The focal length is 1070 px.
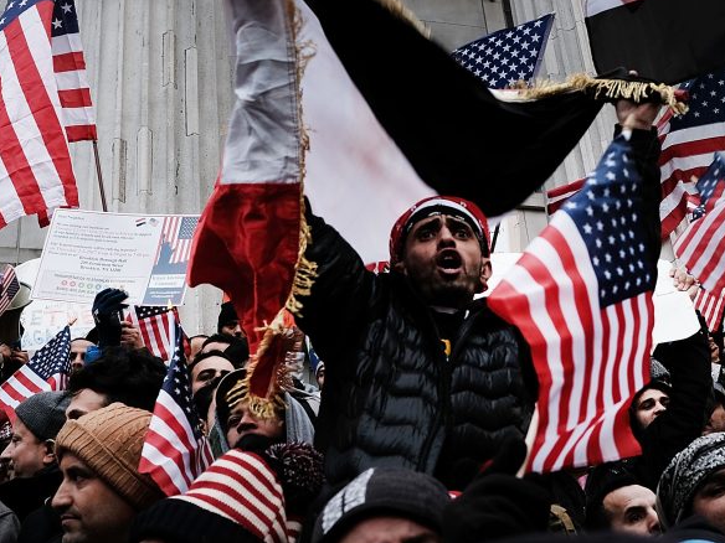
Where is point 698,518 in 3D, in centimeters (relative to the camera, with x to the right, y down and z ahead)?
(76, 56, 237)

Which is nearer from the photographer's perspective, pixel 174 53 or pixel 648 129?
pixel 648 129

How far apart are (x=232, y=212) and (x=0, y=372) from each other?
4.42m

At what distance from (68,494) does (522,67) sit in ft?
12.8

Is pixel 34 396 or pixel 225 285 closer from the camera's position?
pixel 225 285

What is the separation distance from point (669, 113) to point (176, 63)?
654 cm

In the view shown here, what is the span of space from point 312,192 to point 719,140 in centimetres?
285

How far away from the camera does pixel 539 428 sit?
9.88 ft

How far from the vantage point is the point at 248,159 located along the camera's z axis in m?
3.22

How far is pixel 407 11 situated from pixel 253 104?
85cm

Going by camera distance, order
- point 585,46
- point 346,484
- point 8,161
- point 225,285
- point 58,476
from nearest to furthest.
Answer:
1. point 346,484
2. point 225,285
3. point 58,476
4. point 8,161
5. point 585,46

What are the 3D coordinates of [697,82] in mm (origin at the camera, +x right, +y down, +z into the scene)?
(1887, -1070, 5881)

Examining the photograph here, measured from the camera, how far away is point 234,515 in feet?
9.88

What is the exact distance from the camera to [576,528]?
3251mm

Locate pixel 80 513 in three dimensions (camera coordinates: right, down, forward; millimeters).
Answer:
(-888, 767, 3528)

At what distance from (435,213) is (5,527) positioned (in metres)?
1.91

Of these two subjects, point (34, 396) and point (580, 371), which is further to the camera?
point (34, 396)

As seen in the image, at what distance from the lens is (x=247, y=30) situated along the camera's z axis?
318 centimetres

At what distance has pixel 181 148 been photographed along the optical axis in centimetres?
893

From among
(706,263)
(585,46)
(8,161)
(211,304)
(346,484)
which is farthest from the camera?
(585,46)

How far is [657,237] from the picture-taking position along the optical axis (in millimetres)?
3362

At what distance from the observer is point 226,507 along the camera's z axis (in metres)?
3.02

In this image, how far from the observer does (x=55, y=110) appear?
6868mm
